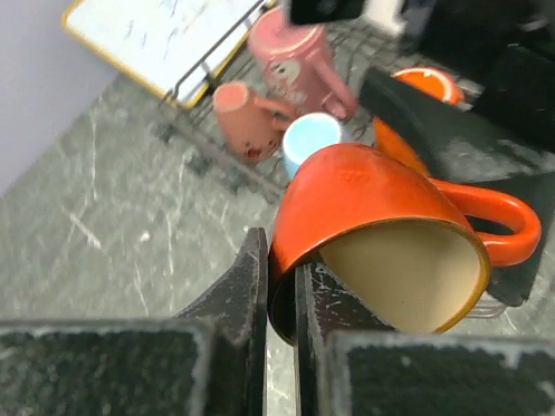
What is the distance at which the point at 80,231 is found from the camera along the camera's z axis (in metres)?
0.595

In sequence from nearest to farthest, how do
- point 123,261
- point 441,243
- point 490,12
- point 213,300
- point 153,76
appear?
point 213,300 → point 441,243 → point 490,12 → point 123,261 → point 153,76

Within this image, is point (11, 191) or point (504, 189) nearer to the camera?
point (504, 189)

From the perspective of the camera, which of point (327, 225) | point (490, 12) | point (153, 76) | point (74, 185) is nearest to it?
point (327, 225)

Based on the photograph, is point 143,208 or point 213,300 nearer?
point 213,300

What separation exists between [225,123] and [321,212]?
39.9cm

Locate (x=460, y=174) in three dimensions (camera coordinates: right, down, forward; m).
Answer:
(0.075, -0.014, 0.175)

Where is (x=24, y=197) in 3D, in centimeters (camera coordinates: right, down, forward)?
(-37.7, -1.5, 65.7)

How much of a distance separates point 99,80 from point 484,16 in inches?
26.41

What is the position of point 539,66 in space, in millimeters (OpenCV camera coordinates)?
(102, -55, 163)

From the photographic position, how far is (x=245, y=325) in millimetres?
76

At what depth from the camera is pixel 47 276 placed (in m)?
0.578

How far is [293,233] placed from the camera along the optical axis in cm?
12.3

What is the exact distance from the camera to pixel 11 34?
58.0 cm

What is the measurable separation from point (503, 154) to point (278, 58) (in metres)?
0.325

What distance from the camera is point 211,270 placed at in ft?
1.678

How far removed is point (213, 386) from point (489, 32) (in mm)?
179

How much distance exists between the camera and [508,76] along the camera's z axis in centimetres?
17.3

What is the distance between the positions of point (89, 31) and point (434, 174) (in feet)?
1.840

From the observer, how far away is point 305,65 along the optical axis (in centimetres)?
47.0

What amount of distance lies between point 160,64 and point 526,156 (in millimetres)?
529

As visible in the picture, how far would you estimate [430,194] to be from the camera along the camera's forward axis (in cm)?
12.6

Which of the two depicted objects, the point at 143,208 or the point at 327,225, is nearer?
the point at 327,225
